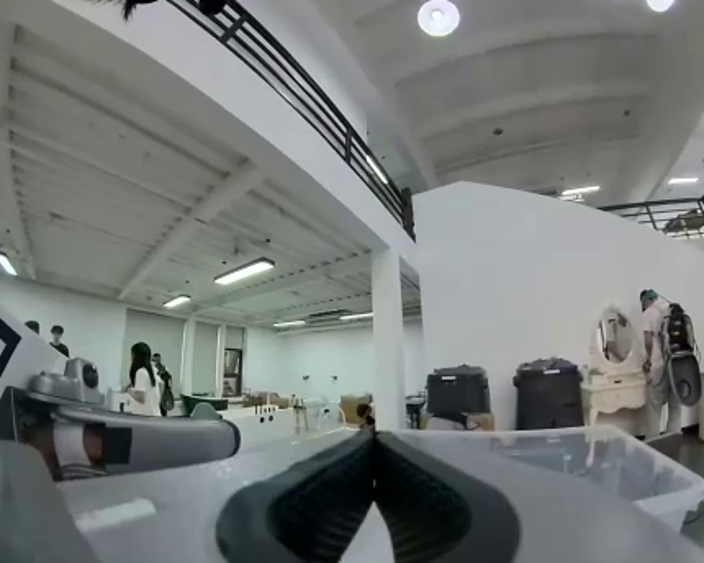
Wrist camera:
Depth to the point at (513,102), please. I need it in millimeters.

~4027 millimeters

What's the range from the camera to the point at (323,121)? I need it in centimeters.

~218.9 centimeters

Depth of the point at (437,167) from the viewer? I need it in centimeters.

~618.8 centimeters

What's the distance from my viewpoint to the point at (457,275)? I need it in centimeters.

~293.7 centimeters

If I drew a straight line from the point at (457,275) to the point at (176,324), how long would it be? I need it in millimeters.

~5729 millimeters

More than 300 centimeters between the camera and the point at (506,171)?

yep

